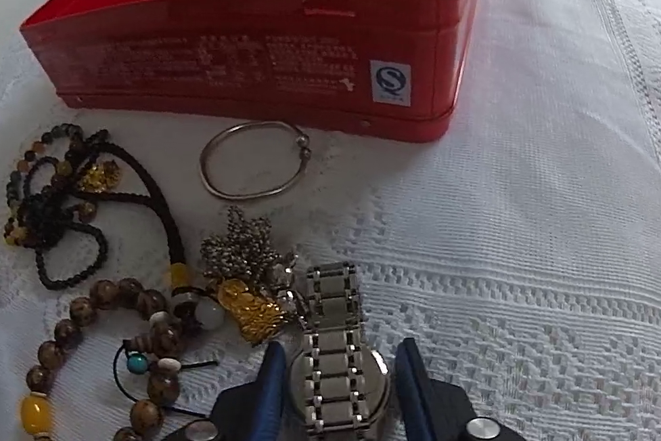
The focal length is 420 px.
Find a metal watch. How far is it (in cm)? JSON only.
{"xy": [342, 384], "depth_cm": 11.0}
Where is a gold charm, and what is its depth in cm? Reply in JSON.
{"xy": [259, 317], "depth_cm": 13.1}
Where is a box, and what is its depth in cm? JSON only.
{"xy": [323, 5], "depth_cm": 12.3}
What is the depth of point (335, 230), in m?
0.150
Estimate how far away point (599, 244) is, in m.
0.133
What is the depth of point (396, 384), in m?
0.109
